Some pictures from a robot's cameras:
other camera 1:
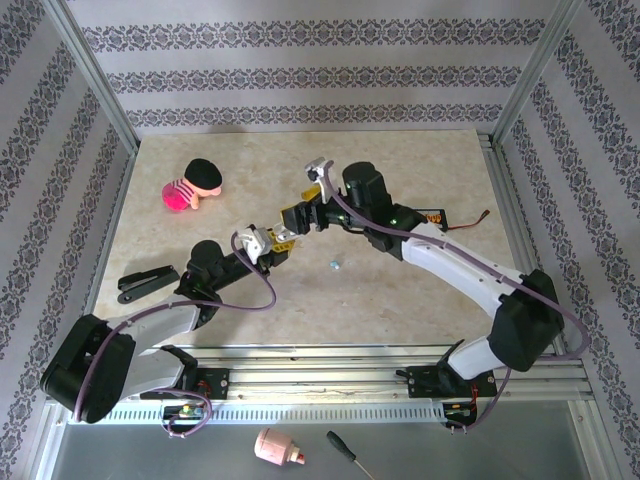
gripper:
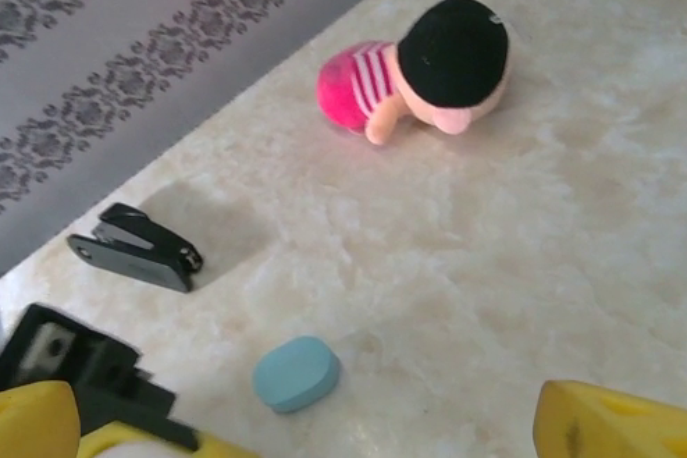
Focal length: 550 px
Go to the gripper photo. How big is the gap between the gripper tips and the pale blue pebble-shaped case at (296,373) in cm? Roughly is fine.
29 cm.
